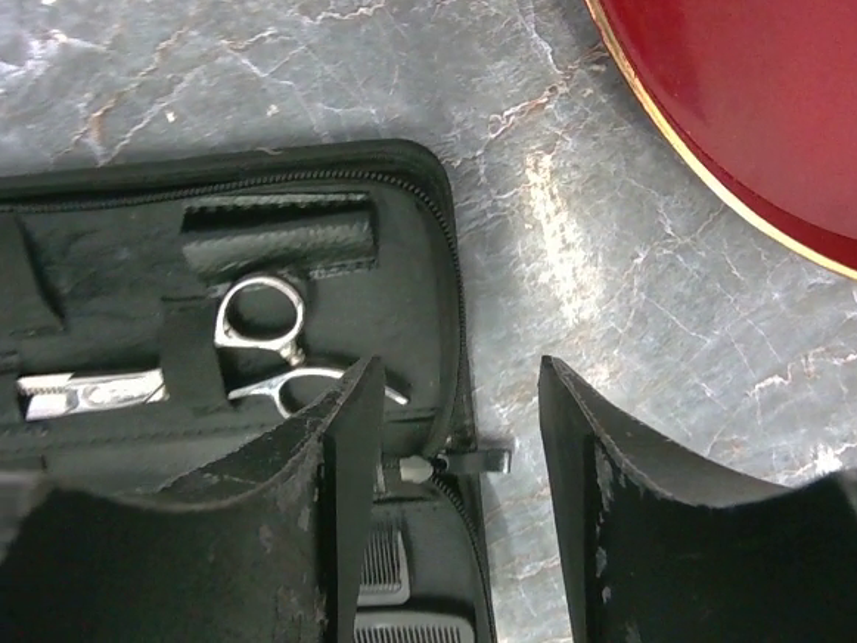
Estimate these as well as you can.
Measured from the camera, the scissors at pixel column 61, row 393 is 0.18 m away.
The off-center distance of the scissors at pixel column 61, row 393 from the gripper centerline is 0.13 m left.
